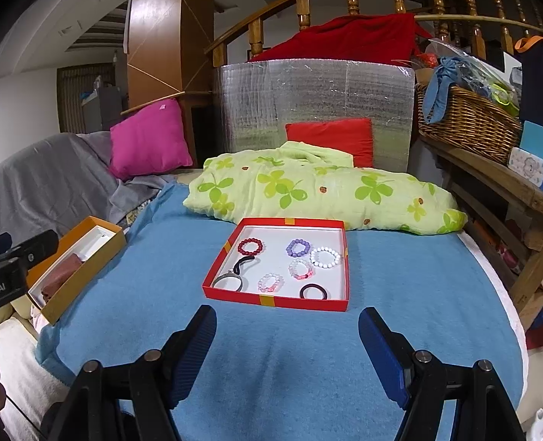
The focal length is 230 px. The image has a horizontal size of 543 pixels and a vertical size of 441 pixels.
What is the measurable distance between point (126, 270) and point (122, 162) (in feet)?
1.811

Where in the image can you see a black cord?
(236, 267)

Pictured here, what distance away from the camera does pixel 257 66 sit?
38.55 inches

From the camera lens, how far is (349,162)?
2.683ft

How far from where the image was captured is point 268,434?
0.201 metres

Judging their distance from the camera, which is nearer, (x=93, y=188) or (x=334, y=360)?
(x=334, y=360)

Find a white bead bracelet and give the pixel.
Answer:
[325, 257]

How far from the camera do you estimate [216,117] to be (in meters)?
1.162

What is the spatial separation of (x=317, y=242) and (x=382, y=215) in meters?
0.188

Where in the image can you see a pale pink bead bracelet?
(271, 282)

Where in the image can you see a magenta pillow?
[148,141]

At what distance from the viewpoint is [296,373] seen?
275mm

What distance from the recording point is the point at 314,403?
0.232 m

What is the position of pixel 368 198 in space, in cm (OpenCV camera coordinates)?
(24.7, -6.1, 56.1)

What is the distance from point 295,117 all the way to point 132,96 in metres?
0.895

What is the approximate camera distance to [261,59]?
3.207ft

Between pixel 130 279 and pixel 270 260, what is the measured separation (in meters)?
0.343

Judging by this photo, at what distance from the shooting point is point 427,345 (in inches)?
10.77

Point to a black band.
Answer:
(314,291)

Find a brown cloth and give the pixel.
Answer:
[61, 278]

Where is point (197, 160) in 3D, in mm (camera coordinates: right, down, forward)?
(-387, -318, 1160)

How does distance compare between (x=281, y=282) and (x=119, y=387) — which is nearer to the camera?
(x=119, y=387)

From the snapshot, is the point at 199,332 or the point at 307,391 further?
the point at 307,391
